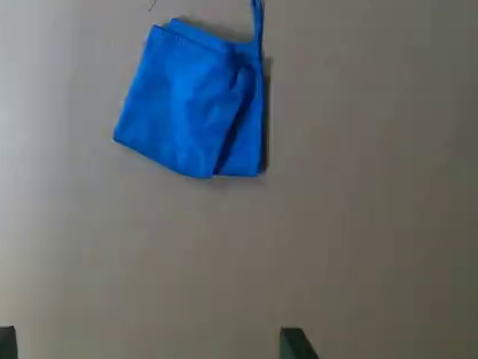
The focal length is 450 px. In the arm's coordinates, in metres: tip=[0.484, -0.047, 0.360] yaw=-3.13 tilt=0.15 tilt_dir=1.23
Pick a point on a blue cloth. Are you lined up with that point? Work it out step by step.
Blue cloth: at (193, 108)
Going straight down, the gripper lands at: (184, 147)
Gap right in the image ≈ 0.009 m
Gap up in the image ≈ 0.044 m
Image right, in the arm's axes = (cos(yaw), sin(yaw)) = (cos(-3.13), sin(-3.13)) = (-1.000, -0.012)
Image up, in the arm's axes = (-sin(yaw), cos(yaw)) = (0.012, -1.000)
Move = gap right × image right + gap up × image up = 0.009 × (-1.000, -0.012) + 0.044 × (0.012, -1.000) = (-0.008, -0.044) m
Goal = tip + move = (0.484, -0.047) + (-0.008, -0.044) = (0.476, -0.091) m
Length of the move = √((-0.008)² + (-0.044)²) = 0.045 m
Lined up (within 0.02 m)? 0.045 ≥ 0.02, so no
